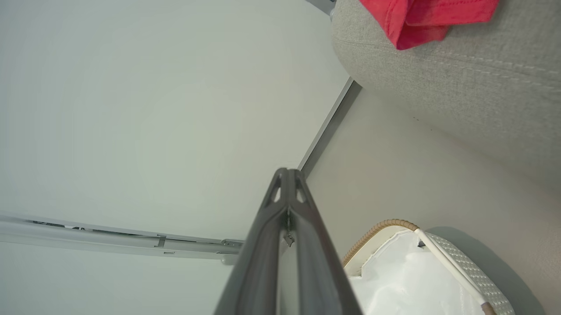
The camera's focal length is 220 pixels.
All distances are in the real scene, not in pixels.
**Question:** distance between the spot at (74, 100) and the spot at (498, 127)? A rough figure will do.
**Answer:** 80 cm.

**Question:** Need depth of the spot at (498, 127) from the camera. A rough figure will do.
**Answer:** 16 cm.

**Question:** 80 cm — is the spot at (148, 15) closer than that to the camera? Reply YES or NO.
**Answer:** YES.

